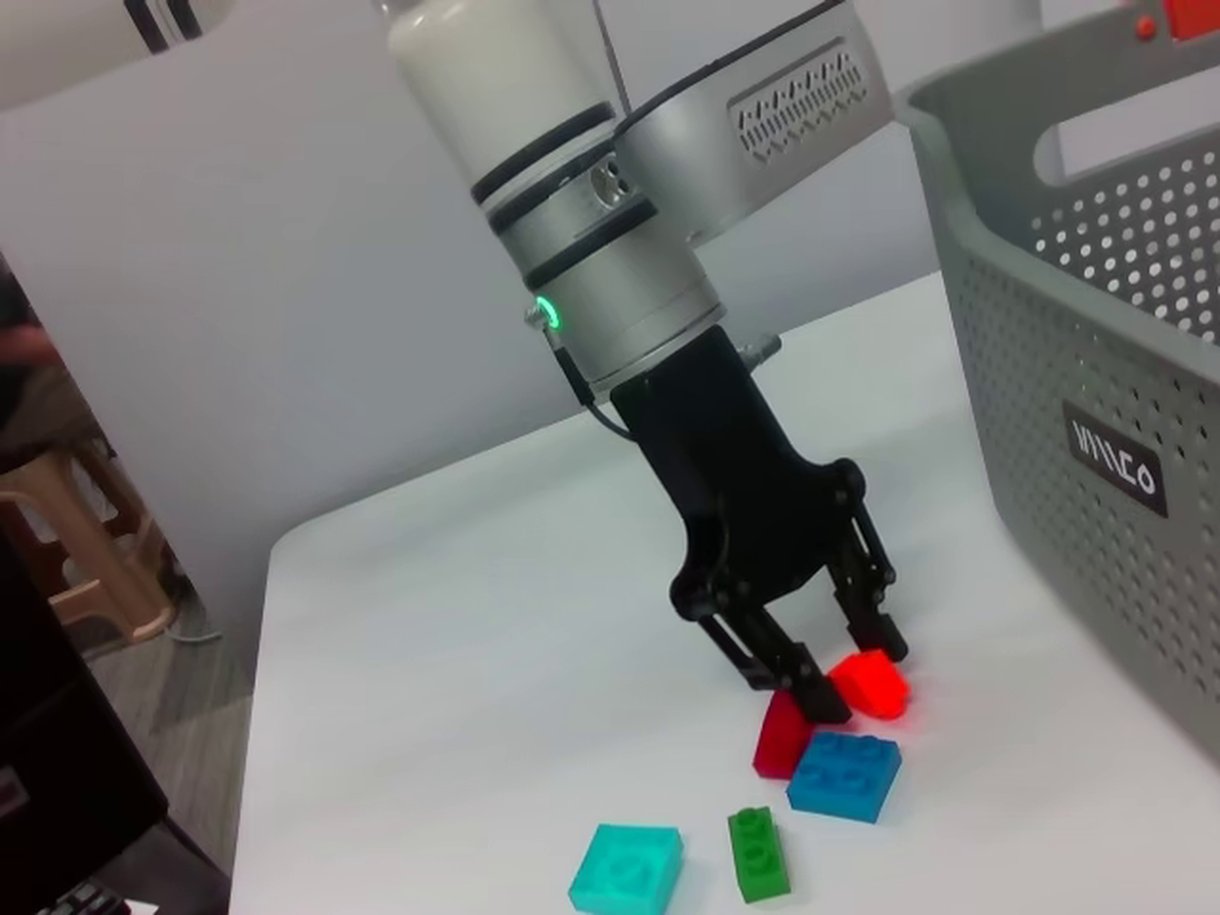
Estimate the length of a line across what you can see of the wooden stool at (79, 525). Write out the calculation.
Real size ~ 36.6 cm
Endpoints: (39, 454), (144, 640)
Apparent size = sqrt((144 - 39)**2 + (640 - 454)**2) = 214 px
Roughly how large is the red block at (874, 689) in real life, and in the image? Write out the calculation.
Real size ~ 2.7 cm
Endpoints: (849, 656), (895, 717)
Apparent size = sqrt((895 - 849)**2 + (717 - 656)**2) = 76 px
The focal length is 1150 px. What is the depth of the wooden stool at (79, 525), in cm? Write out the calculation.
Depth = focal length * real size / apparent size = 1150 * 36.6 / 214 = 196.7 cm
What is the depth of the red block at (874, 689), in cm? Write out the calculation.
Depth = focal length * real size / apparent size = 1150 * 2.7 / 76 = 40.9 cm
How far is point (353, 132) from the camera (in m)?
0.718
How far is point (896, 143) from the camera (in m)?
0.809
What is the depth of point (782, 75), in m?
0.354
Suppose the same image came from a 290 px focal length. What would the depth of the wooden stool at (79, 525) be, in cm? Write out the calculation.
Depth = focal length * real size / apparent size = 290 * 36.6 / 214 = 49.6 cm
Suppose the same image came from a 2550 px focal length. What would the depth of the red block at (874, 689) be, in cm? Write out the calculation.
Depth = focal length * real size / apparent size = 2550 * 2.7 / 76 = 90.6 cm
